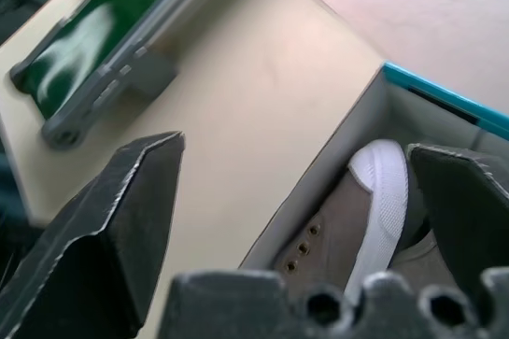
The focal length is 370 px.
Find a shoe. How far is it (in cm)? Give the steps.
Position in the image: (346, 243)
Edges: (323, 204), (392, 256)
Size in the image = √((392 - 323)² + (256 - 204)²) = 86 px
Physical size ≈ 5.3 cm
Distance = focal length · physical size / size in the image = 370 · 5.3 / 86 = 22.8 cm
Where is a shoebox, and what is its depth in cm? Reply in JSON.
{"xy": [453, 124], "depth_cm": 21.4}
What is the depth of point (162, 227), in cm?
8.1
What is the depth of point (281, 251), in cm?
25.5
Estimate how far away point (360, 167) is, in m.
0.24
